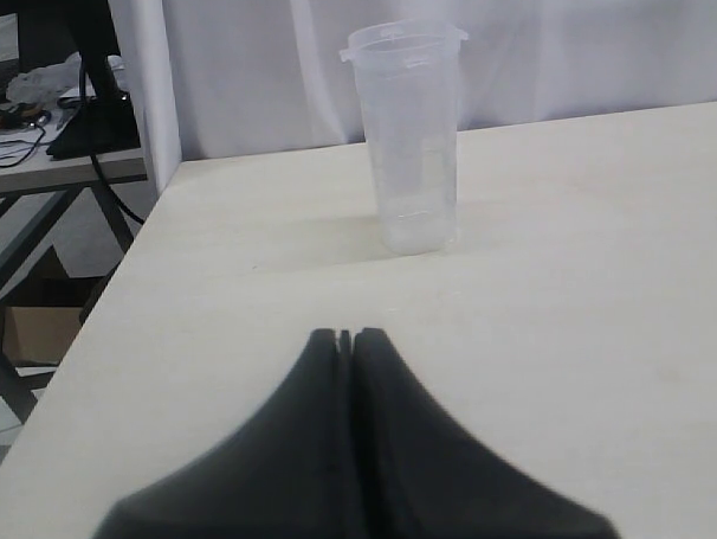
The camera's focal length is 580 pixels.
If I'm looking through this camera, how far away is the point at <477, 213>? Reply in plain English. From the lens, the point at <477, 213> is about 0.520 metres away.
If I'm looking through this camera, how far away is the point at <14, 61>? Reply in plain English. From the lens, the point at <14, 61> is about 1.270 metres away.
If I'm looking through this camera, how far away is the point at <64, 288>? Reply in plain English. From the lens, the point at <64, 288> is about 1.155 metres away.
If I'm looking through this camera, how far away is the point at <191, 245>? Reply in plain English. From the lens, the point at <191, 245> is about 0.534 metres away.
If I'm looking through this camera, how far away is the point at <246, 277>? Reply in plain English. From the lens, the point at <246, 277> is about 0.481 metres away.
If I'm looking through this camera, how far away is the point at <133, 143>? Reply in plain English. From the lens, the point at <133, 143> is about 0.764 metres away.
